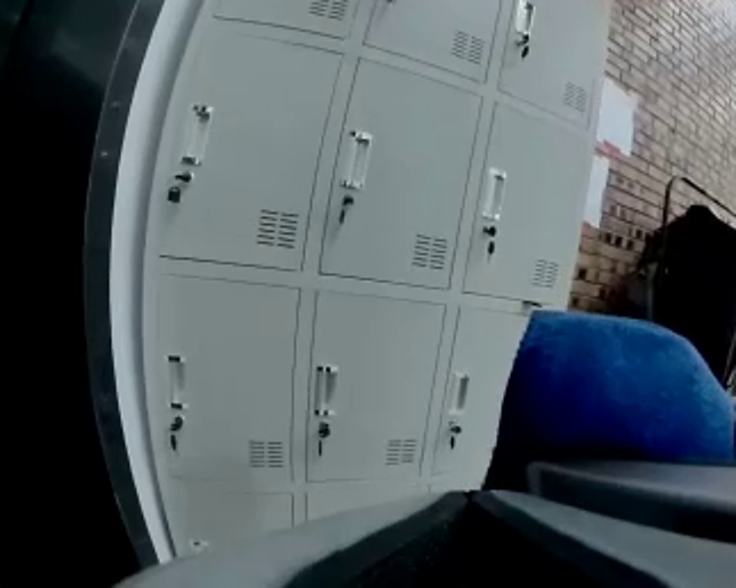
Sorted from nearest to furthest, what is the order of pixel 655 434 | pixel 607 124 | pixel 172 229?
pixel 655 434 → pixel 172 229 → pixel 607 124

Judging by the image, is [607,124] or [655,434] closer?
[655,434]

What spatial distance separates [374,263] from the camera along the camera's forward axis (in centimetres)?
67.3

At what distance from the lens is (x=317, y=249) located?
65.7cm

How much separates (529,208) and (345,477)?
28.69 inches

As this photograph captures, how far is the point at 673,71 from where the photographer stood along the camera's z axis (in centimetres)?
113.7

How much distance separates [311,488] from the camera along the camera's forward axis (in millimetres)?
706

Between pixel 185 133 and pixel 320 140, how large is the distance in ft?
0.795

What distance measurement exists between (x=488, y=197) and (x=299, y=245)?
1.282 ft

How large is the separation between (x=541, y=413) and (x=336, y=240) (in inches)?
23.28

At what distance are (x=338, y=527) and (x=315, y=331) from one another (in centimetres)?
60.1

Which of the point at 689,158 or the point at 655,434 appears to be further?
the point at 689,158

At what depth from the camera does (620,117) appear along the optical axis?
44.36 inches

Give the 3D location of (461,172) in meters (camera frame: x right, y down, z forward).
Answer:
(0.180, -0.253, 0.673)

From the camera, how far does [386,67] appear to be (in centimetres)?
62.9

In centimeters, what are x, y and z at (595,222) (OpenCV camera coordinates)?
(89.4, -31.8, 117.7)

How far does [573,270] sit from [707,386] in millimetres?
768

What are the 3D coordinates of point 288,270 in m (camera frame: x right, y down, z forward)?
(-0.146, -0.044, 0.654)

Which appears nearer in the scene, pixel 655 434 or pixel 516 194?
pixel 655 434

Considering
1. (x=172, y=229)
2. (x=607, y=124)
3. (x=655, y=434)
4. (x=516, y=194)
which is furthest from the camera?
(x=607, y=124)

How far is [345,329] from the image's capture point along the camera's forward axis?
678mm

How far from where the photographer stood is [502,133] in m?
0.674

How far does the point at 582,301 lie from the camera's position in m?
1.218
